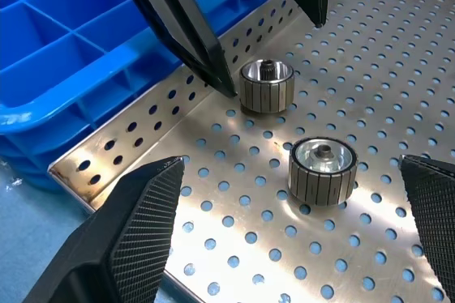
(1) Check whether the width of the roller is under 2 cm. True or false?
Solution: False.
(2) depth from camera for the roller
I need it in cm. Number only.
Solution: 21.2
